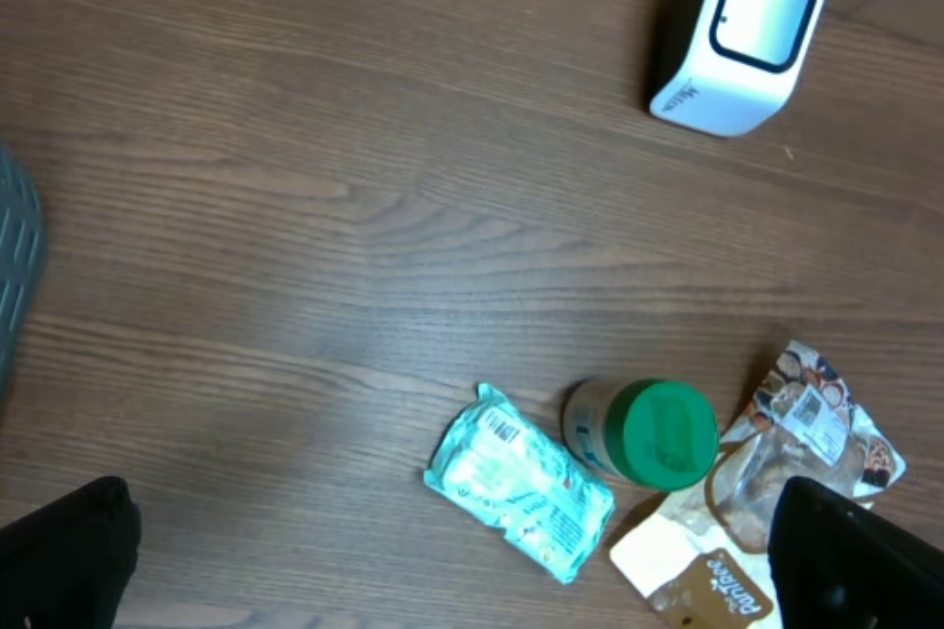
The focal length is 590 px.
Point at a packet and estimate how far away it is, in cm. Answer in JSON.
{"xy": [502, 471], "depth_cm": 39.0}
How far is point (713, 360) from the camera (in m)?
0.459
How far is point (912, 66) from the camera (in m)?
0.536
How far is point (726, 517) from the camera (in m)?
0.418
